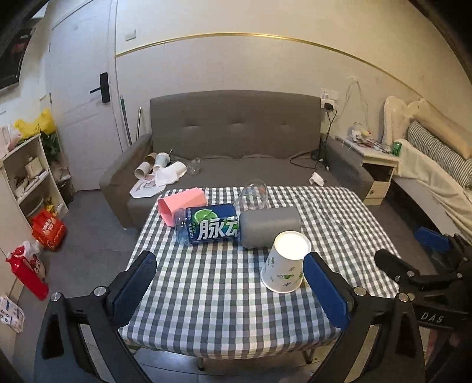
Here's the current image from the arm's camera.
Q1. Which way does the pink cup at pixel (194, 197) have to go in the picture to reach the white paper cup at pixel (282, 270)? Up or down?
a) down
b) up
A1. a

Q2. Compared with the pink cup at pixel (194, 197), is the white paper cup at pixel (282, 270) farther from the camera or closer to it?
a) closer
b) farther
A2. a

Q3. in the frame, does the white paper cup at pixel (282, 270) sit left or right of the blue bottle?
a) left
b) right
A3. b

Q4. In relation to the pink cup at pixel (194, 197), is the white paper cup at pixel (282, 270) right or left in the image?
a) left
b) right
A4. b

